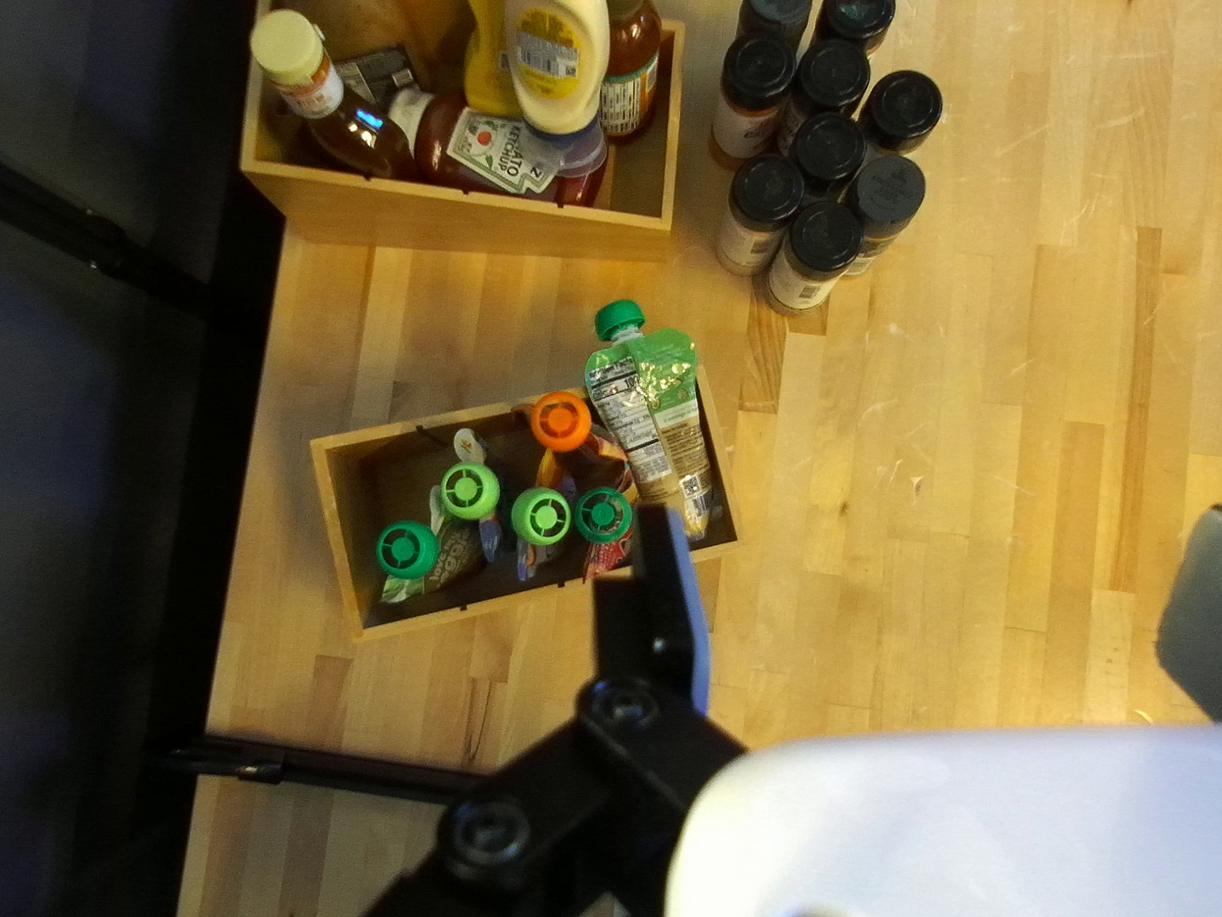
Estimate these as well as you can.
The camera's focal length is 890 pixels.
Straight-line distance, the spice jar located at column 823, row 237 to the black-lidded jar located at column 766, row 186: 2 inches.
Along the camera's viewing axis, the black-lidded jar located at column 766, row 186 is 22 inches out.
